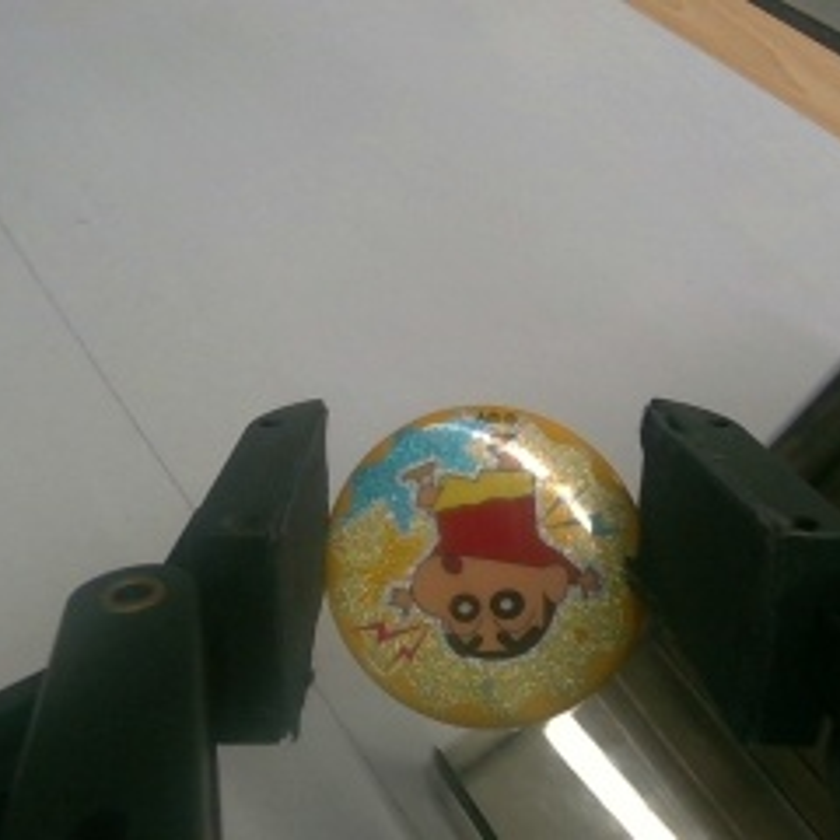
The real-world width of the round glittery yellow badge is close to 3 cm.
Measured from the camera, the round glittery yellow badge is 9 cm away.
